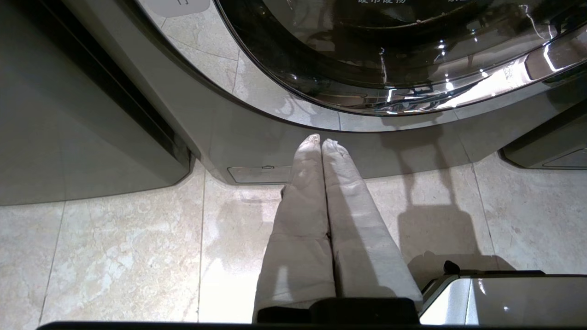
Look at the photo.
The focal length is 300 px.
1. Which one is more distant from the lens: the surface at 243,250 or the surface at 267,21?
The surface at 243,250
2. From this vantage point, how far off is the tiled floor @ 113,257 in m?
0.677 m
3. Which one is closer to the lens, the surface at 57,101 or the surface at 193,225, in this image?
The surface at 57,101
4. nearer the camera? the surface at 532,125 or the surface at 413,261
The surface at 532,125
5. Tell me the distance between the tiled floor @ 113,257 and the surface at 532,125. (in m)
0.895 m
